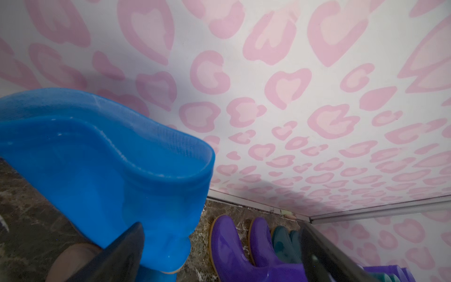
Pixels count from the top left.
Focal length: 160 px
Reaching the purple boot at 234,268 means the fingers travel 0.033 m right, 0.332 m down and 0.142 m forward.
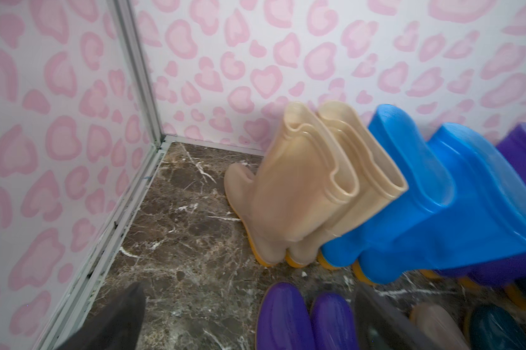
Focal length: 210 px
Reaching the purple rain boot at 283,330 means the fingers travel 0.057 m right, 0.257 m down and 0.123 m forward.
